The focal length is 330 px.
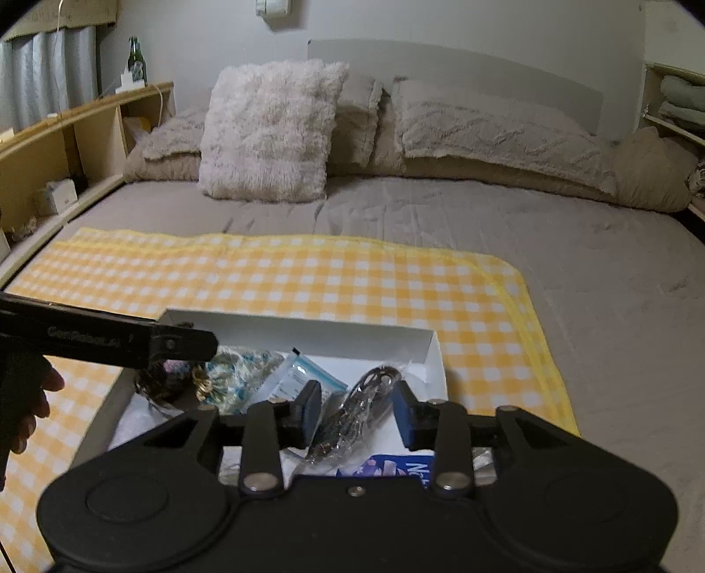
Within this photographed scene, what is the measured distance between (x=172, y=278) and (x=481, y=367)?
48.2 cm

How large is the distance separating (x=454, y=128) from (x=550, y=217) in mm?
340

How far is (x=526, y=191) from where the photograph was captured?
0.797m

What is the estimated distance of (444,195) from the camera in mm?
749

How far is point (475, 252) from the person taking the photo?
0.546 metres

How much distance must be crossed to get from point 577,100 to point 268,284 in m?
1.341

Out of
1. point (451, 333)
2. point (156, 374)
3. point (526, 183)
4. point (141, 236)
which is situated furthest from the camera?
point (526, 183)

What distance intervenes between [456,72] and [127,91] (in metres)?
1.148

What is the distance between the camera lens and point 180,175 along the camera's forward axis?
814 millimetres

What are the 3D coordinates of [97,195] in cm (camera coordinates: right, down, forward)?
(-80.0, -33.7, 71.3)

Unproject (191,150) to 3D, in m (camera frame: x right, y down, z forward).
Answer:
(-0.484, -0.443, 0.768)

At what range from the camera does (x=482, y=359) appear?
36.8 centimetres

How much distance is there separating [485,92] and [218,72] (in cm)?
100.7

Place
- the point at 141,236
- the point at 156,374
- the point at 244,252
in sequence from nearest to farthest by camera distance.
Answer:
the point at 156,374 → the point at 244,252 → the point at 141,236

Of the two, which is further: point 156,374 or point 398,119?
point 398,119

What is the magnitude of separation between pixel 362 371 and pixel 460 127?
2.392 ft

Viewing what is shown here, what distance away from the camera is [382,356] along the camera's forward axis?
35.4 centimetres

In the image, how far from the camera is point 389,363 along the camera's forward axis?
35.5 cm

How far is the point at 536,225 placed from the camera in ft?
2.103

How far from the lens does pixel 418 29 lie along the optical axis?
825 mm

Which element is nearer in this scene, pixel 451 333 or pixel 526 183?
pixel 451 333

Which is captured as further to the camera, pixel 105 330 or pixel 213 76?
pixel 213 76

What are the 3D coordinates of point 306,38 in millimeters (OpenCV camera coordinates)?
(-194, -948, 859)
